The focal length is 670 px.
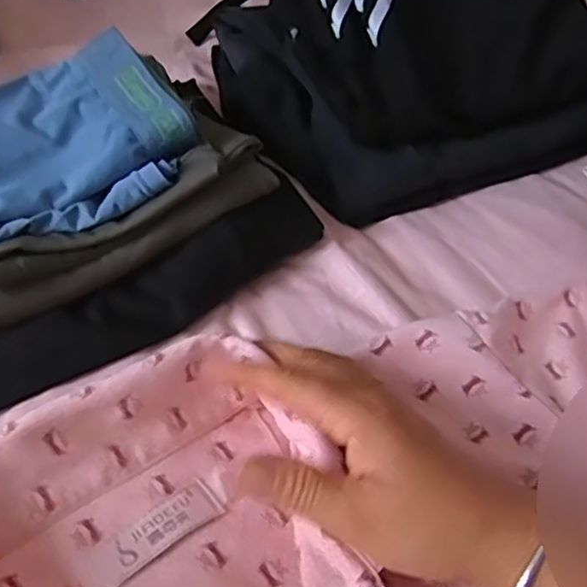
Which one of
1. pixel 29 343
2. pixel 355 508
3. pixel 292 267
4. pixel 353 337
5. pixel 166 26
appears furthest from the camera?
pixel 166 26

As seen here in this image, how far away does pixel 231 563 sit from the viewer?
0.299 m

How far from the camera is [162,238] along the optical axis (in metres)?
0.392

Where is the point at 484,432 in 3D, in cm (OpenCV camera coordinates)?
(10.1, 7.3, 36.0)

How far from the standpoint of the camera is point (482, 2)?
500 mm

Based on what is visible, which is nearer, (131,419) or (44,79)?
(131,419)

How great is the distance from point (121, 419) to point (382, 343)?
148mm

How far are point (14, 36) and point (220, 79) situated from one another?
0.206 metres

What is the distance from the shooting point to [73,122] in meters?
0.410

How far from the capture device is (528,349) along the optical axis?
0.394 m

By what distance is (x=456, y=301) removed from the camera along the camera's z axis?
42.5cm

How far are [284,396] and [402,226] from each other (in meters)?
0.211

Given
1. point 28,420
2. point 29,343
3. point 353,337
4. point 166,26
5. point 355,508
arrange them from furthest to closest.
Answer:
point 166,26
point 353,337
point 29,343
point 28,420
point 355,508

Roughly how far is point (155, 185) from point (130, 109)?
6.0cm

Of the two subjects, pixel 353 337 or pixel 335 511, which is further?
pixel 353 337

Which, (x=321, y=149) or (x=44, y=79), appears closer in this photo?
(x=44, y=79)

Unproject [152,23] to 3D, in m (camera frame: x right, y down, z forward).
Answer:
(-0.138, -0.264, 0.644)

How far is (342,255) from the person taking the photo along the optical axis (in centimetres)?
43.7

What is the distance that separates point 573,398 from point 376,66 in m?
0.256

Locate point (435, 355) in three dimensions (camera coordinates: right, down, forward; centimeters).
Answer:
(8.0, 3.4, 38.0)

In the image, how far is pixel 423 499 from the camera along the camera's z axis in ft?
0.894

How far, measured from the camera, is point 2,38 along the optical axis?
59.3cm

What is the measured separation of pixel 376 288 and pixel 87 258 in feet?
0.568
